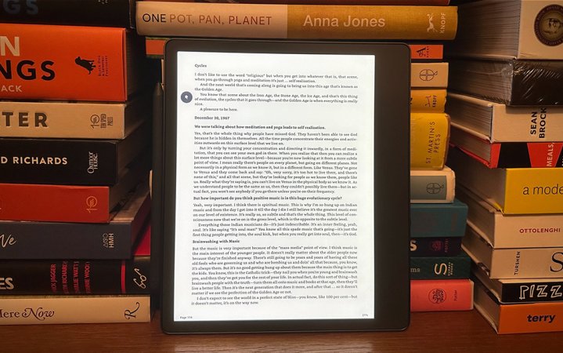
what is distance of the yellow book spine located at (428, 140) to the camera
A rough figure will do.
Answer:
Around 75cm
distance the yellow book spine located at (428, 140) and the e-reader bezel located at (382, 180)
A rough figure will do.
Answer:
Around 6cm
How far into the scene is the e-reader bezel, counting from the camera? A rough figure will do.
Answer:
Around 72cm
